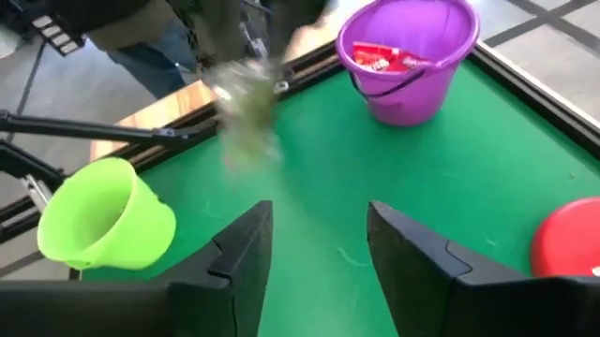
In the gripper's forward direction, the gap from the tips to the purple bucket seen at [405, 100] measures 29 centimetres.
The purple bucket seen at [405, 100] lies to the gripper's right.
